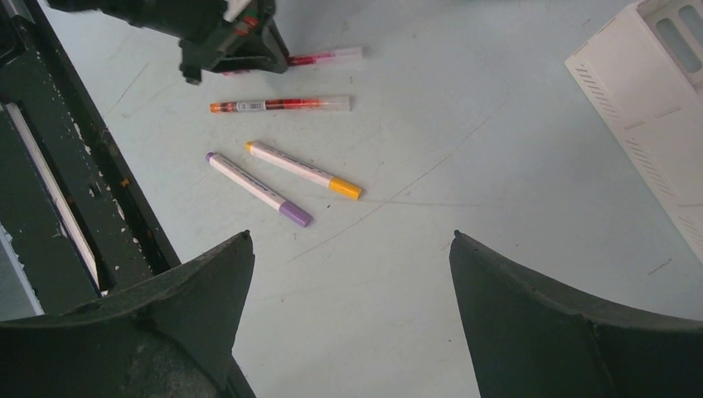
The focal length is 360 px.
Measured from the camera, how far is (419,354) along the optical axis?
33.7 cm

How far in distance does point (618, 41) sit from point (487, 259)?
27.3 cm

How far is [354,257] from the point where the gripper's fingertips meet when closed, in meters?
0.201

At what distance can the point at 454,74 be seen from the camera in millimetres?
351

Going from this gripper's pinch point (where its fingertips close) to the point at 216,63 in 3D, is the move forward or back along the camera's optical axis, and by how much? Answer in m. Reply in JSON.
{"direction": "forward", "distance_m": 0.129}

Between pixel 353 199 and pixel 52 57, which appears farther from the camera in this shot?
pixel 52 57

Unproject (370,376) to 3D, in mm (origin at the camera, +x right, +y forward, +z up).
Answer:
(16, 339, -169)

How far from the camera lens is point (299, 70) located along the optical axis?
1.191ft

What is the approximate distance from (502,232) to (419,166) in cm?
10.0

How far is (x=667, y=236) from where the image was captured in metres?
0.325

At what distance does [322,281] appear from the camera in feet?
1.141

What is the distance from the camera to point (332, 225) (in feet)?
1.150

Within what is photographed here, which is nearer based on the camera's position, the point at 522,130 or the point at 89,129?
the point at 522,130

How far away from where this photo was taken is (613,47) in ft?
0.926

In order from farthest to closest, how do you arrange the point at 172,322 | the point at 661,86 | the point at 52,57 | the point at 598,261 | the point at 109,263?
the point at 52,57
the point at 109,263
the point at 598,261
the point at 661,86
the point at 172,322

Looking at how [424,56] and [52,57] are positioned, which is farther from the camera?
[52,57]

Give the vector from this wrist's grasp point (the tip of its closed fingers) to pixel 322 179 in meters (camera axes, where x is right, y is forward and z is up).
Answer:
(-0.029, 0.194, 0.036)

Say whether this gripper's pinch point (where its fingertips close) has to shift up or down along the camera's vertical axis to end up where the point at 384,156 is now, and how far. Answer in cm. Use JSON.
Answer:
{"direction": "up", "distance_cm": 5.9}

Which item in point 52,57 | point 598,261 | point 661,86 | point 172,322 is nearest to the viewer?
point 172,322

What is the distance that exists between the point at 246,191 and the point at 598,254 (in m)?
0.341

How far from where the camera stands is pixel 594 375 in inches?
2.39

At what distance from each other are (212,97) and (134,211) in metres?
0.145

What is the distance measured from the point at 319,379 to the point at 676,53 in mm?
457

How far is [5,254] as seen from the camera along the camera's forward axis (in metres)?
0.371

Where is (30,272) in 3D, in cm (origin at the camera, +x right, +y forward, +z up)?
(-33.6, 36.6, -7.6)

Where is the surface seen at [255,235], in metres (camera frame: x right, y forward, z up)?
(-0.098, 0.356, -0.037)

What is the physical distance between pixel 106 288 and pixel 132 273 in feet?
0.100
